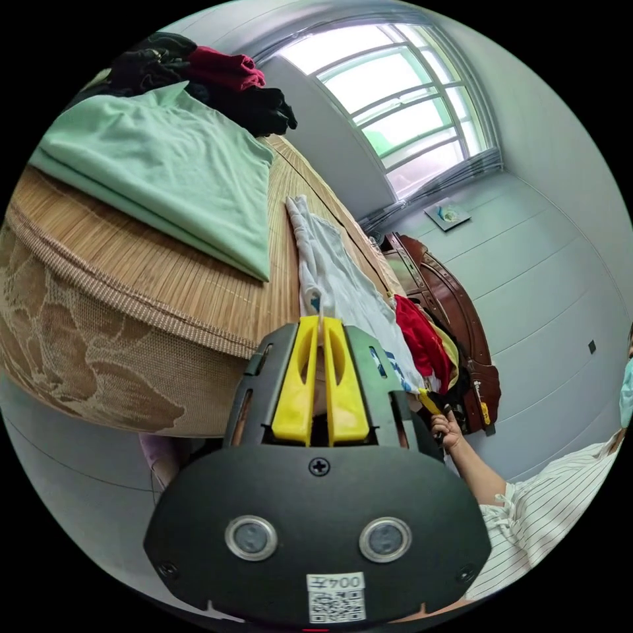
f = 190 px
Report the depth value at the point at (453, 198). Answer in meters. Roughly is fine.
2.18 meters
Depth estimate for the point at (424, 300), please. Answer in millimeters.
1841 millimeters
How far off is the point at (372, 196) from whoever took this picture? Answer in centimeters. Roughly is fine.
242 centimeters
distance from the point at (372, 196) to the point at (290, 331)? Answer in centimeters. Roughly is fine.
314 centimeters
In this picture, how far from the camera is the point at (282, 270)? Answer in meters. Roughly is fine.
0.24 meters
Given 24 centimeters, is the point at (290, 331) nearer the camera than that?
yes
